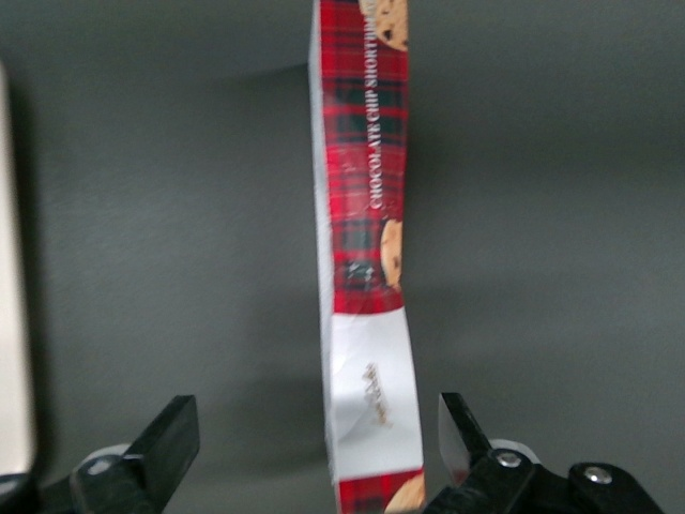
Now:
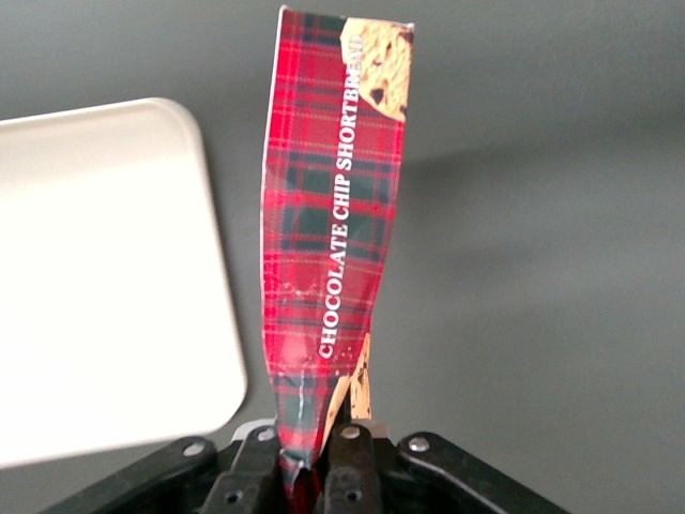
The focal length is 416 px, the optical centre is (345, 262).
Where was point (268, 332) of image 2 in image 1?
moved
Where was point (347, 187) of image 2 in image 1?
moved
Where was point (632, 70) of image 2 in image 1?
[582, 80]
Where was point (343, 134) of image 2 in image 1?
moved
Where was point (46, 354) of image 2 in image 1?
out of view
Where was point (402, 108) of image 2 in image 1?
moved
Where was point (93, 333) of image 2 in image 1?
out of view
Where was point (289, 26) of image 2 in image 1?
moved
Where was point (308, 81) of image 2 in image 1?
moved
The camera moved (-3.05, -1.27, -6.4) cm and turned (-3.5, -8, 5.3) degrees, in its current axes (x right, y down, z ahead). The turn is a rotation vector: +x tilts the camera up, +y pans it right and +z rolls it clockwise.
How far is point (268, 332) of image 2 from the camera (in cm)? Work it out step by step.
Same point in image 1: it moved, so can't triangulate
Depth by eye ~ 11.0 cm
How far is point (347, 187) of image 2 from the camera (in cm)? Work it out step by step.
Same point in image 1: it moved, so can't triangulate
Depth by eye ~ 11.1 cm
